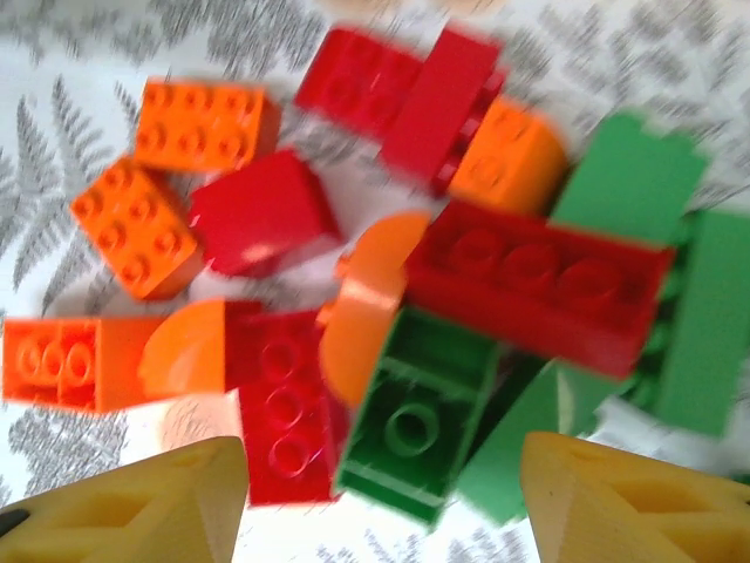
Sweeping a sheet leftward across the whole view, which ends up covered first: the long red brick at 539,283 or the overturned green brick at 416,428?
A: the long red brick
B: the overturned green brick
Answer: A
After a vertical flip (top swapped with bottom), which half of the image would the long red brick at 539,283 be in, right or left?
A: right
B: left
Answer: A
